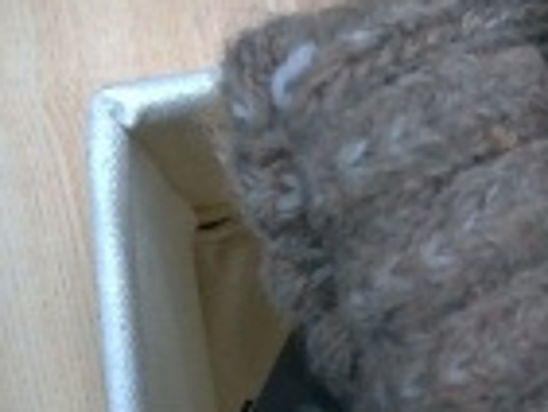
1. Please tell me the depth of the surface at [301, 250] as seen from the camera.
7.9 cm
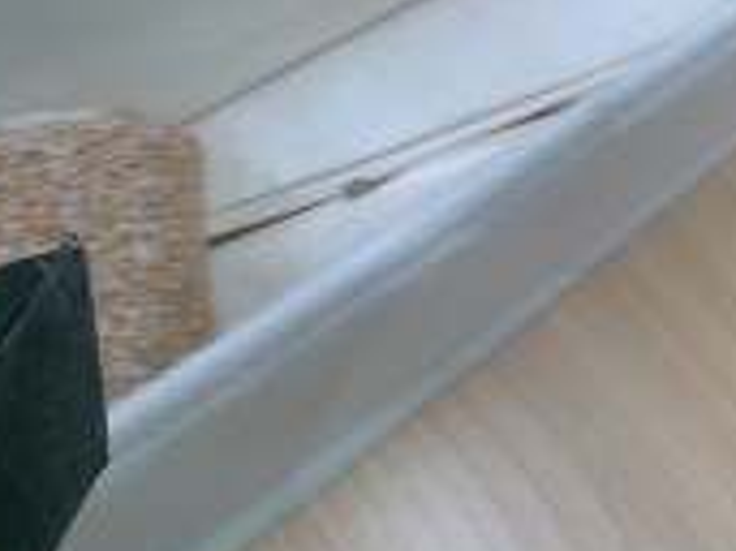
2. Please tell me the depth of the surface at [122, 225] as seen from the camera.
20.1 cm
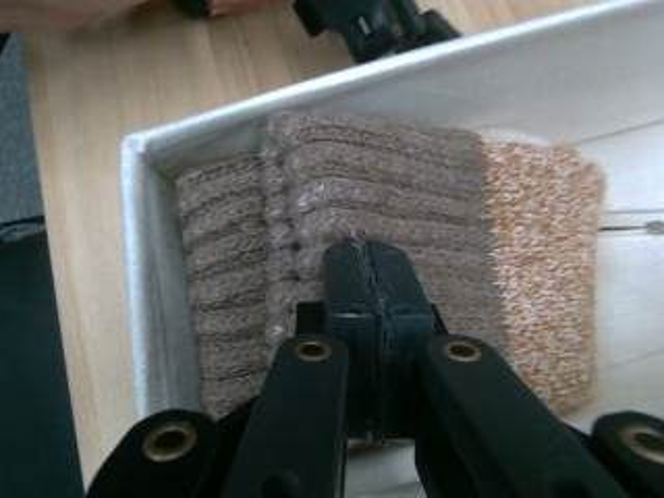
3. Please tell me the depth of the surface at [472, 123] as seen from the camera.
16.2 cm
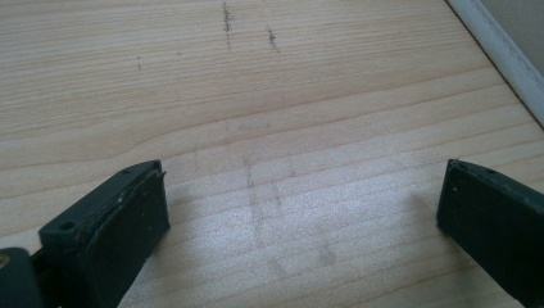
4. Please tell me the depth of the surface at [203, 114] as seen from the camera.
12.4 cm
